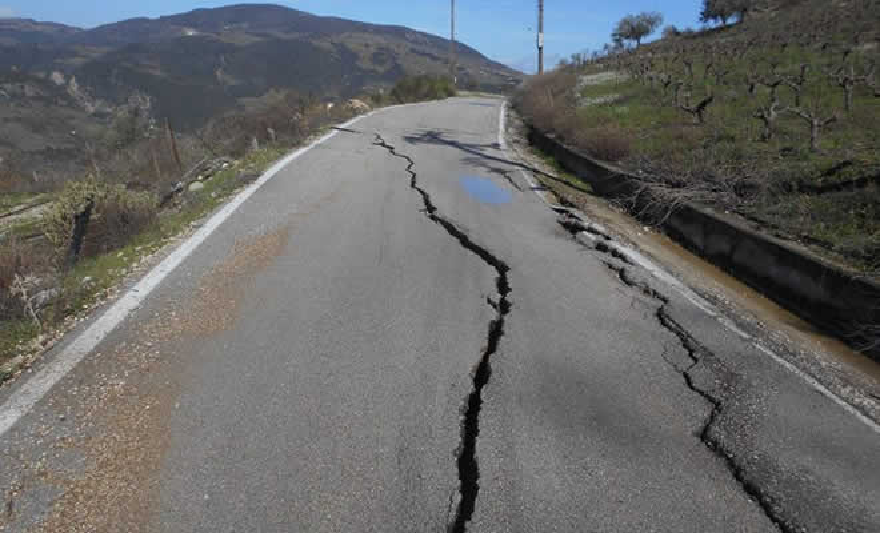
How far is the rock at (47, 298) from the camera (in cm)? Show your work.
Endpoints: (31, 303), (59, 292)
Real size ≈ 22.7 cm
Size in pixels = sqrt((59 - 31)^2 + (303 - 292)^2) = 30 px
Focal length ≈ 510 px
Depth = focal length * real size / size in pixels = 510 * 22.7 / 30 = 385.9 cm
